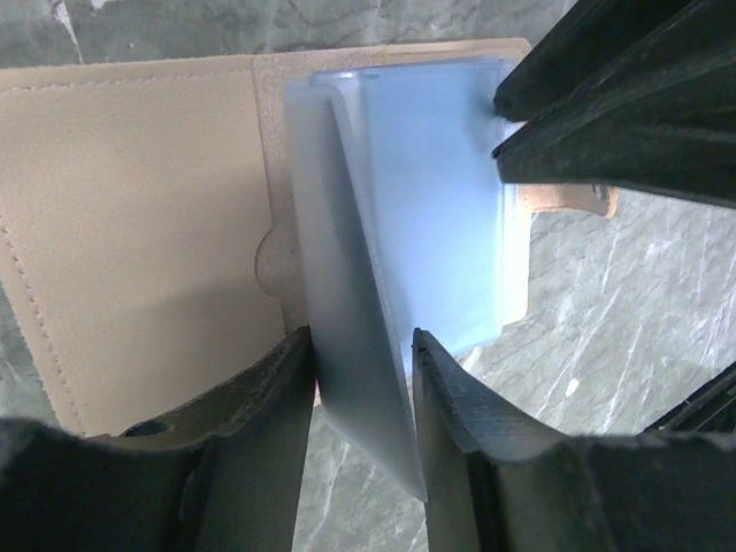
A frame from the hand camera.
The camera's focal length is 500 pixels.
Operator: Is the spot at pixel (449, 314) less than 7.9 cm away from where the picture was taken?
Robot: No.
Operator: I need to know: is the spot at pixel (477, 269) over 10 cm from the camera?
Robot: Yes.
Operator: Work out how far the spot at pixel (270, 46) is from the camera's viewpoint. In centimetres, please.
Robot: Roughly 12.5 cm.
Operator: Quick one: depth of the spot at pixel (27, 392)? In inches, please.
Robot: Roughly 4.7 in.
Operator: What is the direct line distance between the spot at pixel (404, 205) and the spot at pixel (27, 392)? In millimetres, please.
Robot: Roughly 106 mm.
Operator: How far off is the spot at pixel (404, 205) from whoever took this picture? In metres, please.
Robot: Roughly 0.142 m.
